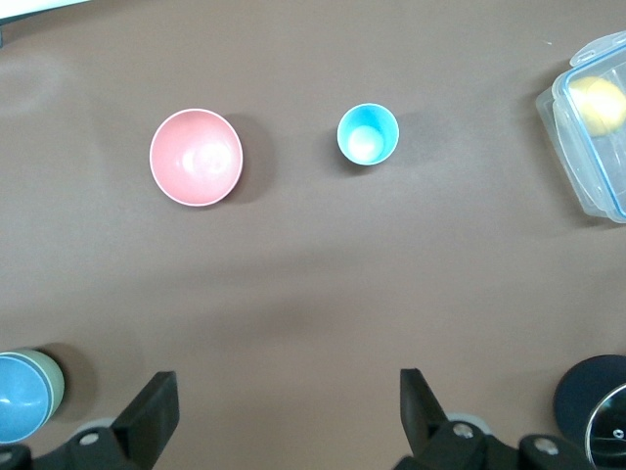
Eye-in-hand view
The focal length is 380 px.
How far is the green bowl at pixel 56,390 located from the surface at 367,448? No need to be exact.
Answer:
Roughly 19 in
Verify: the surface at 271,363 has smaller depth from the camera than the surface at 156,445.
Answer:
No
What is the Euclidean distance between the surface at 334,398 and the surface at 532,276? No need to be exact.
Answer:
Roughly 14 in
Compute the depth of the green bowl at pixel 56,390 in camera coordinates. No need to be exact.
Answer:
Roughly 23 in
Give the depth of the surface at 360,304 relative to the camera. No need to be exact.
Answer:
Roughly 23 in
What's the camera depth reading for the surface at 367,448? No need to be exact.
Answer:
Roughly 24 in
